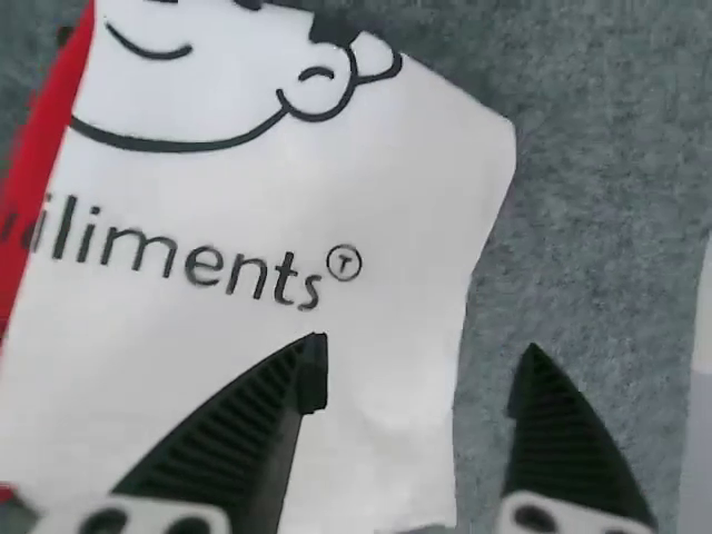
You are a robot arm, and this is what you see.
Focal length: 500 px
Could you tell me how far apart pixel column 481, row 307 and pixel column 625, row 383 really are? 0.118 meters.
distance camera pixel column 481, row 307 0.269 meters.
How far into the scene is pixel column 201, row 497, counting from the camera? 0.080 meters.
I want to know how far pixel column 422, row 191 is from pixel column 286, row 382. 0.145 meters.
